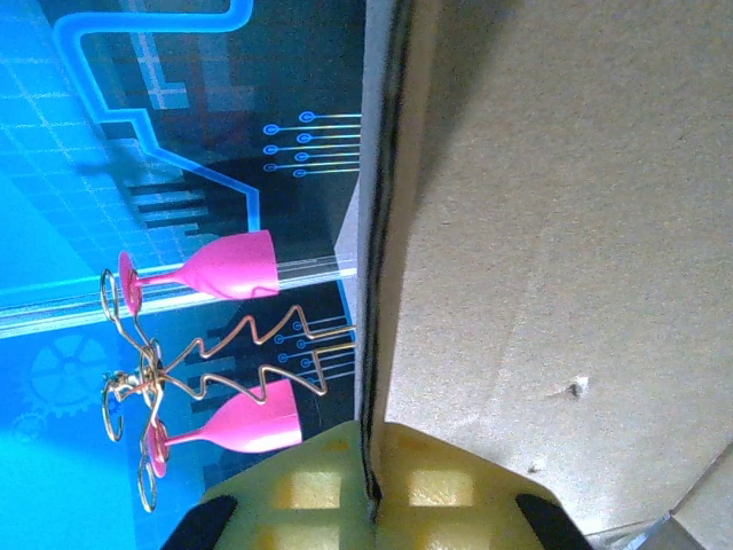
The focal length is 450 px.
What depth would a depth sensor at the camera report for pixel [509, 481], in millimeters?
66 millimetres
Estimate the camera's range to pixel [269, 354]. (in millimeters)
829 millimetres
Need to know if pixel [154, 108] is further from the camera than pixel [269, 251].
No
